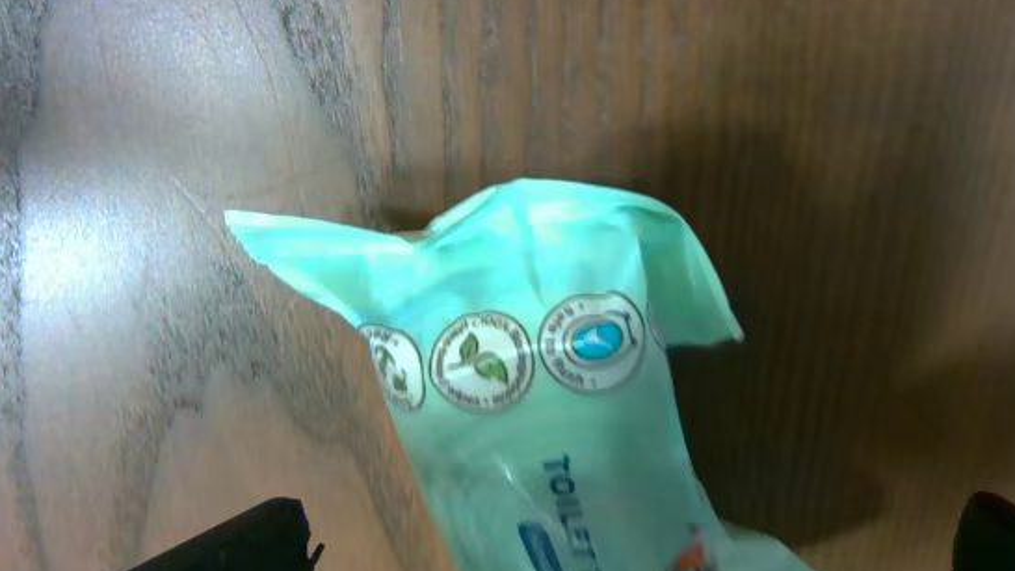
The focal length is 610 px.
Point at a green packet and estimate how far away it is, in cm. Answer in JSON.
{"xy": [519, 309], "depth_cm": 8.1}
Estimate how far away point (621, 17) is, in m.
0.109
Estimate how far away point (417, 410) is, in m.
0.084
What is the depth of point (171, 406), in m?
0.120
